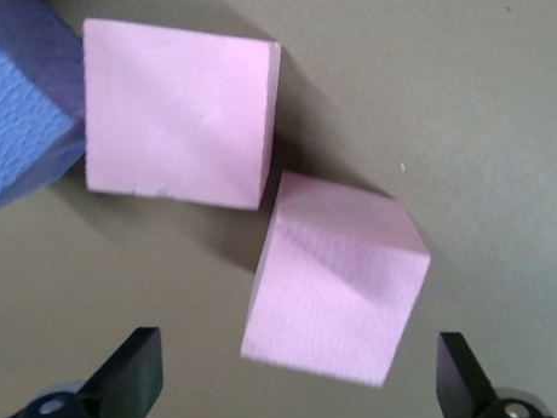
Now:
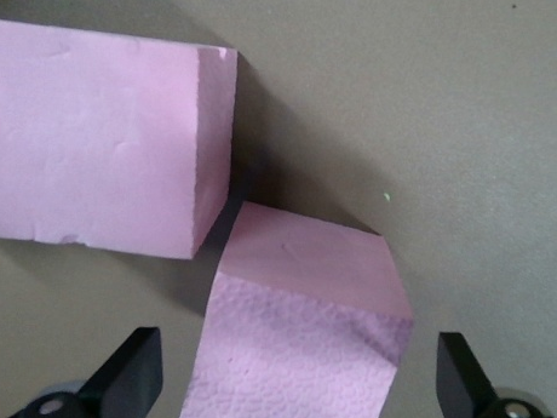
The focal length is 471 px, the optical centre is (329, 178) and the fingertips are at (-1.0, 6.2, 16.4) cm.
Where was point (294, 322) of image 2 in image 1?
[337, 257]
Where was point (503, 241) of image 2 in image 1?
[498, 205]
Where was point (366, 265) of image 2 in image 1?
[388, 219]
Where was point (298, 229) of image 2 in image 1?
[331, 191]
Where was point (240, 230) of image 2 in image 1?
[287, 190]
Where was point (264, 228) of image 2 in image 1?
[305, 189]
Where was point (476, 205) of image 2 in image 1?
[476, 174]
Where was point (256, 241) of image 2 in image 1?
[301, 198]
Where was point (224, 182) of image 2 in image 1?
[270, 153]
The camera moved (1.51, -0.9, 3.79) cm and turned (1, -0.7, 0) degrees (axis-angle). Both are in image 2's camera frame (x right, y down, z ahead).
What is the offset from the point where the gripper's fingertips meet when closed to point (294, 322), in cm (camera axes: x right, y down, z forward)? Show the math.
Same point in image 1: (337, 257)
Lens distortion: small
Corrected for the turn = (337, 257) rotated by (-1, 0.7, 0) degrees = (343, 266)
Parallax in y = 266 - 322 = -56 px
Pixels from centre = 266 - 178 = 88 px
Depth = (focal length × move down - pixels from centre × move ahead) / parallax = (471 × (-0.9) - 88 × 3.79) / (-56) = (-423.9 - 333.52) / (-56) = -757.42 / (-56) = 13.5 cm
Right of the camera = (x - centre x) × depth / focal length = (294 - 329) × 13.5 / 471 = -1.0 cm
Down from the camera = (y - centre y) × depth / focal length = (322 - 178) × 13.5 / 471 = 4.1 cm
Offset = (right, down, depth) - fingertips = (-1.0, 4.1, 13.5) - (-1.0, 6.2, 16.4) = (0.0, -2.1, -2.9) cm
Would the fingertips close on that exact spot? no
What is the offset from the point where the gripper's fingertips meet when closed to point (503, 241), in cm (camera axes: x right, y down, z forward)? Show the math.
Same point in image 1: (498, 205)
Lens distortion: small
Corrected for the turn = (498, 205) rotated by (-1, 0.7, 0) degrees = (505, 213)
Parallax in y = 213 - 241 = -28 px
Pixels from centre = 213 - 178 = 35 px
Depth = (focal length × move down - pixels from centre × move ahead) / parallax = (471 × (-0.9) - 35 × 3.79) / (-28) = (-423.9 - 132.65) / (-28) = -556.55 / (-28) = 19.9 cm
Right of the camera = (x - centre x) × depth / focal length = (503 - 329) × 19.9 / 471 = 7.4 cm
Down from the camera = (y - centre y) × depth / focal length = (241 - 178) × 19.9 / 471 = 2.7 cm
Offset = (right, down, depth) - fingertips = (7.4, 2.7, 19.9) - (-1.0, 6.2, 16.4) = (8.4, -3.5, 3.5) cm
Would the fingertips close on that exact spot? no
